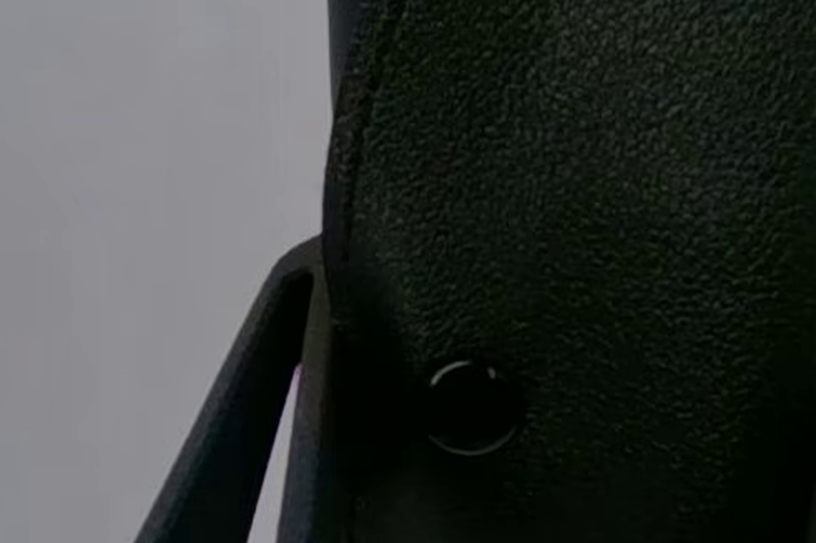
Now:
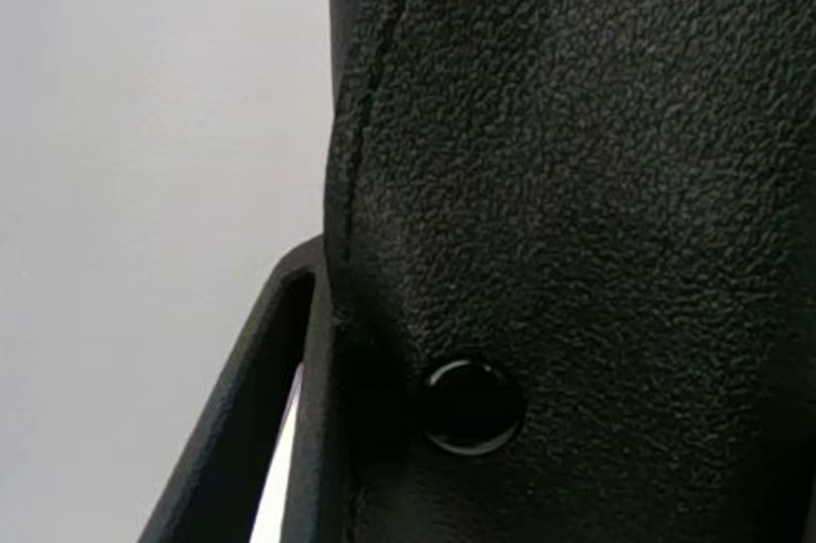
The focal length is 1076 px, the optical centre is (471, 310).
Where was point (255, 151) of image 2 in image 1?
hidden
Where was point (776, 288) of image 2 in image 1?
on the gripper
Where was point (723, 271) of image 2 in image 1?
on the gripper
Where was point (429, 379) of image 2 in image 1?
on the gripper
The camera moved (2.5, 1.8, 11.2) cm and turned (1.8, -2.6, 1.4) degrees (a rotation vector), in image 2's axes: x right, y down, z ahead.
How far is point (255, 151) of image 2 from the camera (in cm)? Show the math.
Same point in image 1: hidden, so can't triangulate
Estimated depth ≈ 25.4 cm
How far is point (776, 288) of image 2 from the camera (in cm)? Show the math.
Same point in image 1: it moves with the camera, so can't triangulate
Estimated depth ≈ 8.1 cm
